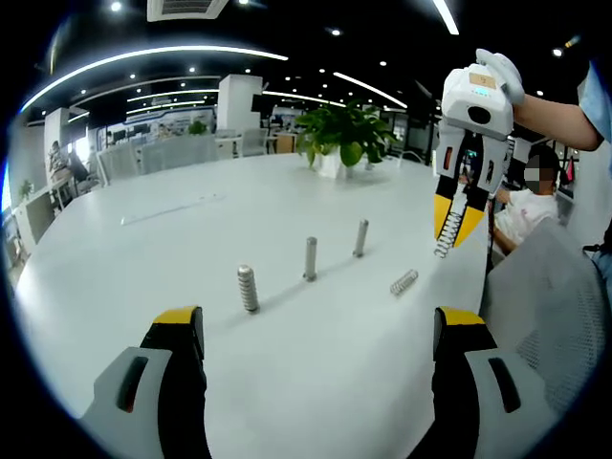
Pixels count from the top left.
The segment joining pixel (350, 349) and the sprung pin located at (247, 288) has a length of 0.113 meters.
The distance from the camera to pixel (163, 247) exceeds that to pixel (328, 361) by 0.122 meters.
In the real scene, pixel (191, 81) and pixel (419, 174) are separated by 5.861 meters, point to point.
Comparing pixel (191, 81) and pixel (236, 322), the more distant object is pixel (191, 81).
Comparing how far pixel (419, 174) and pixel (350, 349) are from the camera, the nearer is pixel (350, 349).
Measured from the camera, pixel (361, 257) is 0.299 meters away.
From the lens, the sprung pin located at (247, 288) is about 0.174 meters away.
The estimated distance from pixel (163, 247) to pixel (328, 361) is 0.303 meters.
